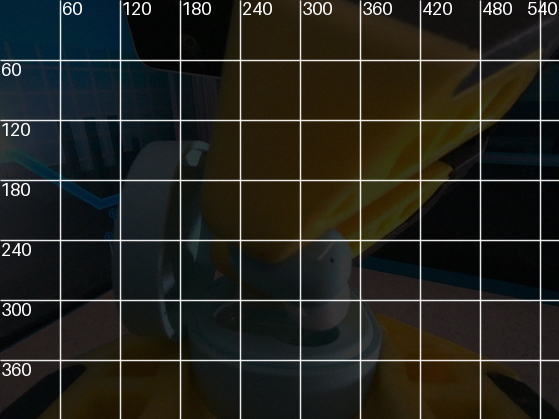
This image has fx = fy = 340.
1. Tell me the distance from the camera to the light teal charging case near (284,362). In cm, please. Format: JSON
{"value_cm": 5}
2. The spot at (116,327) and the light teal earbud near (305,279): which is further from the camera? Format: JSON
{"value": "spot at (116,327)"}
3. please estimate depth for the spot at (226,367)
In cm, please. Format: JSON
{"value_cm": 5}
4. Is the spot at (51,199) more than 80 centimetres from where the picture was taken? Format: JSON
{"value": false}
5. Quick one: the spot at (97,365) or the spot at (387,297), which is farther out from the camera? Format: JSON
{"value": "spot at (387,297)"}
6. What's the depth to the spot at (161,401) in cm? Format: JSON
{"value_cm": 5}
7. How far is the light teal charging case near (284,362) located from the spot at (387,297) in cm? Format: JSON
{"value_cm": 54}
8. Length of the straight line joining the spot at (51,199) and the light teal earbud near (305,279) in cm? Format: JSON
{"value_cm": 59}
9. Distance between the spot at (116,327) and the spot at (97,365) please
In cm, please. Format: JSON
{"value_cm": 51}
